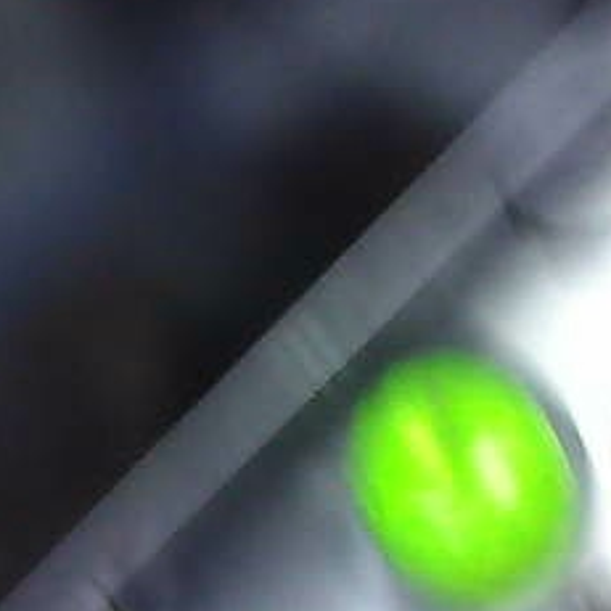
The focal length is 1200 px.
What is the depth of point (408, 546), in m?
0.44
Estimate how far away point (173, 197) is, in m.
0.37
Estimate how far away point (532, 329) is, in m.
0.59
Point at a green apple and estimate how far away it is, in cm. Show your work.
Position in the image: (466, 480)
Edges: (369, 528), (556, 435)
Span in pixels = √((556 - 369)² + (528 - 435)²) = 209 px
True span ≈ 7.9 cm
Distance = focal length × true span / span in pixels = 1200 × 7.9 / 209 = 45.4 cm
